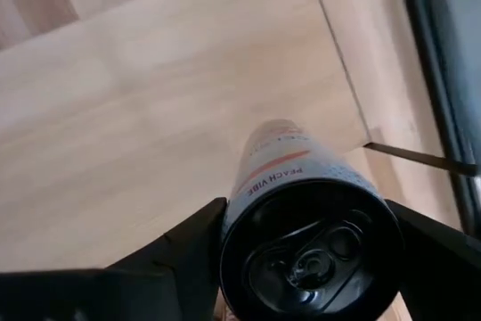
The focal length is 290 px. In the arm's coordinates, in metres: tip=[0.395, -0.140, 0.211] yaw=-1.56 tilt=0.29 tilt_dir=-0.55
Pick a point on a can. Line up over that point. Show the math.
Can: at (312, 251)
Spot straight below the gripper: (311, 209)
Error right in the image ~ -0.006 m
Error up in the image ~ -0.004 m
Image right, in the arm's axes = (cos(yaw), sin(yaw)) = (cos(-1.56), sin(-1.56)) = (0.011, -1.000)
Image up, in the arm's axes = (-sin(yaw), cos(yaw)) = (1.000, 0.011)
Move = error right * image right + error up * image up = -0.006 * (0.011, -1.000) + (-0.004) * (1.000, 0.011) = (-0.004, 0.006) m
Target = tip + move = (0.395, -0.140) + (-0.004, 0.006) = (0.391, -0.134) m
Length of the move = sqrt((-0.004)**2 + 0.006**2) = 0.007 m
Lined up before the move (within 0.02 m)? 0.007 < 0.02, so yes
